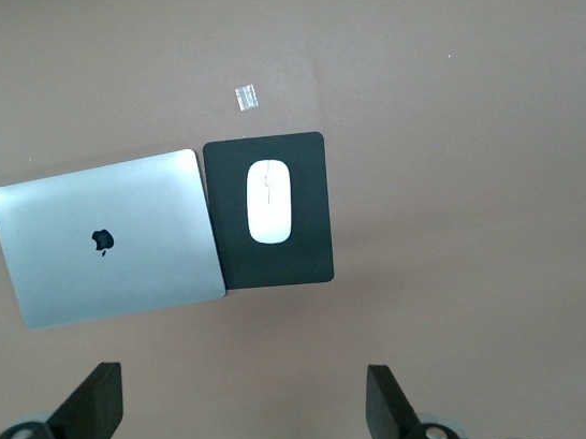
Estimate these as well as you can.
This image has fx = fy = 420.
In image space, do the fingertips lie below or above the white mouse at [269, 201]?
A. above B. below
B
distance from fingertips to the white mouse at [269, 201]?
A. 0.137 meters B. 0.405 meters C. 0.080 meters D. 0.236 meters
B
